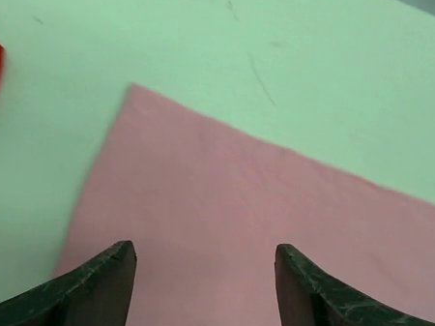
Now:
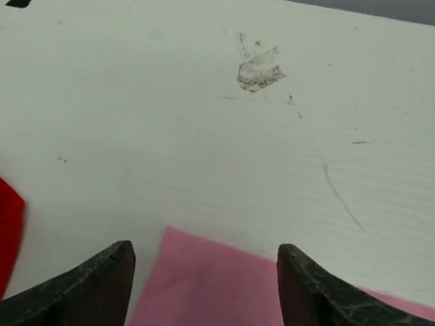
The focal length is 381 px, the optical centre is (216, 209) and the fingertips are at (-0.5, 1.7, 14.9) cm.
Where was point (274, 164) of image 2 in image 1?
[214, 52]
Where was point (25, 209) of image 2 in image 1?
[3, 53]
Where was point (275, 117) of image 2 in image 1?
[218, 16]
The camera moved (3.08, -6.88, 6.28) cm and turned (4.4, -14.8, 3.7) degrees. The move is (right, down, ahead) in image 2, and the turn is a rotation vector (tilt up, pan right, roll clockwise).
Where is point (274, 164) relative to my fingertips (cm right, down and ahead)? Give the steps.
In image 1: (214, 52)
Lens distortion: small
Without the rotation = (214, 52) rotated by (-4.4, 14.8, -3.7) degrees = (304, 79)
Shift in y = 79 − 164 = -85 px
Pixels from centre = 79 − 209 = -130 px
Depth = (focal length × move down − pixels from centre × move ahead) / shift = (381 × (-6.88) − (-130) × 6.28) / (-85) = (-2621.28 − (-816.4)) / (-85) = -1804.88 / (-85) = 21.2 cm
Right of the camera = (x − centre x) × depth / focal length = (274 − 216) × 21.2 / 381 = 3.2 cm
Down from the camera = (y − centre y) × depth / focal length = (164 − 209) × 21.2 / 381 = -2.5 cm
Offset = (right, down, depth) − fingertips = (3.2, -2.5, 21.2) − (-0.5, 1.7, 14.9) = (3.7, -4.2, 6.3) cm
Between the fingers? no
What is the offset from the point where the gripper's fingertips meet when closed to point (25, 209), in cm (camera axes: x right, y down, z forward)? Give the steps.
In image 1: (3, 53)
Lens distortion: small
Without the rotation = (3, 53) rotated by (-4.4, 14.8, -3.7) degrees = (114, 109)
Shift in y = 109 − 209 = -100 px
Pixels from centre = 109 − 209 = -100 px
Depth = (focal length × move down − pixels from centre × move ahead) / shift = (381 × (-6.88) − (-100) × 6.28) / (-100) = (-2621.28 − (-628)) / (-100) = -1993.28 / (-100) = 19.9 cm
Right of the camera = (x − centre x) × depth / focal length = (25 − 216) × 19.9 / 381 = -10.0 cm
Down from the camera = (y − centre y) × depth / focal length = (209 − 209) × 19.9 / 381 = 0.0 cm
Offset = (right, down, depth) − fingertips = (-10.0, 0.0, 19.9) − (-0.5, 1.7, 14.9) = (-9.5, -1.7, 5.0) cm
Between the fingers? no
